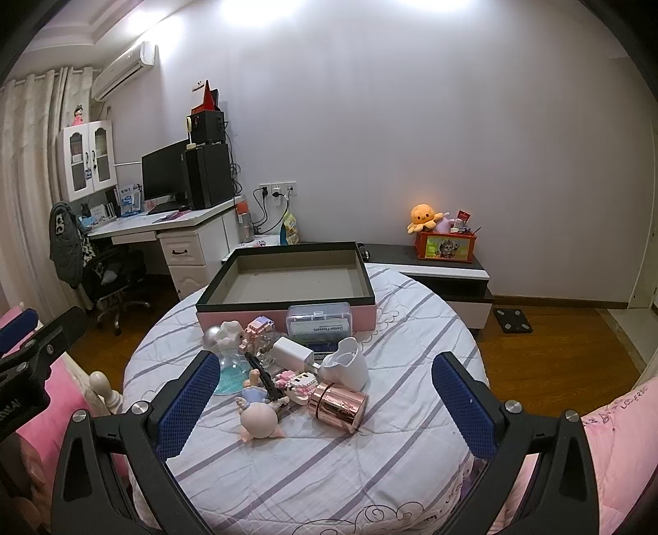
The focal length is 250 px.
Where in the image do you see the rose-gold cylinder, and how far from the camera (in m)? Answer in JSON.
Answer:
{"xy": [339, 405], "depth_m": 0.235}

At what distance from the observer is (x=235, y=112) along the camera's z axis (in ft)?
4.224

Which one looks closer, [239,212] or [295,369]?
[295,369]

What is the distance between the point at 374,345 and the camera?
0.352 meters

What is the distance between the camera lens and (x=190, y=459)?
0.194m

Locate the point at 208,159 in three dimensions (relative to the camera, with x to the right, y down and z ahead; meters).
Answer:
(-0.648, -0.689, 1.194)

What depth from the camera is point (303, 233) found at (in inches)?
63.43

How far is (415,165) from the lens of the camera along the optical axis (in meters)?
1.274

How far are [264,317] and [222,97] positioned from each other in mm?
1647

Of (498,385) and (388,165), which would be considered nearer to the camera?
(498,385)

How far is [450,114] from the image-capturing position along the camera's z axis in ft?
3.516

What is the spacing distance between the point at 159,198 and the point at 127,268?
23.88 inches

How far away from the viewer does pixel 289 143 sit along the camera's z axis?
1348 millimetres

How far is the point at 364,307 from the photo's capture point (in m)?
0.365

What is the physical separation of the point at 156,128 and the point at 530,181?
2705 mm

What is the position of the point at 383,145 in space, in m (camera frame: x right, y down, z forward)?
(0.335, -0.775, 1.258)

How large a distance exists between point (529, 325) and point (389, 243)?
1134 millimetres

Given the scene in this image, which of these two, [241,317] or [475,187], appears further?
[475,187]
